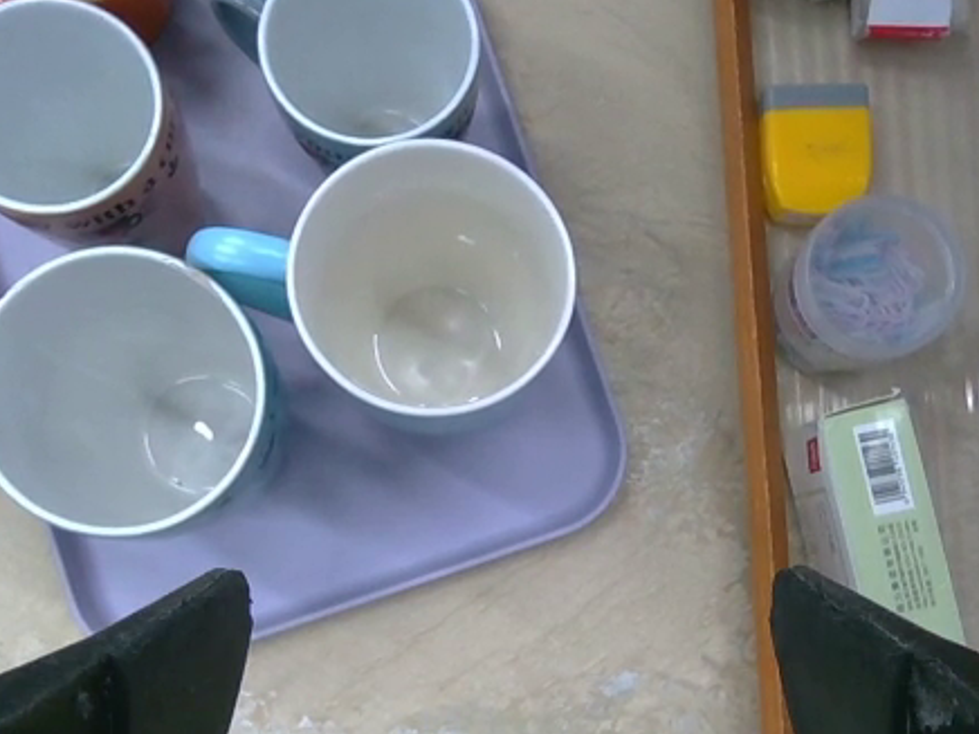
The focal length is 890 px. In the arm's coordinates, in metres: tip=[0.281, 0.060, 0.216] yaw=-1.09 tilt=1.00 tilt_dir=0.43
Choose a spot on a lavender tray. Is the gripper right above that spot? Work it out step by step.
Lavender tray: at (373, 510)
Going straight down, the gripper lands at: (473, 581)
Gap right in the picture ≈ -0.040 m
Gap up in the picture ≈ 0.028 m
Picture right, in the arm's axes = (cos(yaw), sin(yaw)) = (cos(-1.09), sin(-1.09)) = (0.462, -0.887)
Picture up, in the arm's axes = (-sin(yaw), cos(yaw)) = (0.887, 0.462)
Move = gap right × picture right + gap up × picture up = -0.040 × (0.462, -0.887) + 0.028 × (0.887, 0.462) = (0.006, 0.048) m
New position = tip + move = (0.281, 0.060) + (0.006, 0.048) = (0.287, 0.108) m
Length of the move = √(0.006² + 0.048²) = 0.048 m
Lined up (within 0.02 m)? 0.048 ≥ 0.02, so no
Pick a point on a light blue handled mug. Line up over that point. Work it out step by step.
Light blue handled mug: at (362, 39)
Going straight down, the gripper lands at: (473, 581)
Gap right in the picture ≈ -0.041 m
Gap up in the picture ≈ 0.187 m
Picture right, in the arm's axes = (cos(yaw), sin(yaw)) = (cos(-1.09), sin(-1.09)) = (0.462, -0.887)
Picture up, in the arm's axes = (-sin(yaw), cos(yaw)) = (0.887, 0.462)
Move = gap right × picture right + gap up × picture up = -0.041 × (0.462, -0.887) + 0.187 × (0.887, 0.462) = (0.147, 0.123) m
New position = tip + move = (0.281, 0.060) + (0.147, 0.123) = (0.428, 0.183) m
Length of the move = √(0.147² + 0.123²) = 0.192 m
Lined up before the move (within 0.02 m)? 0.192 ≥ 0.02, so no
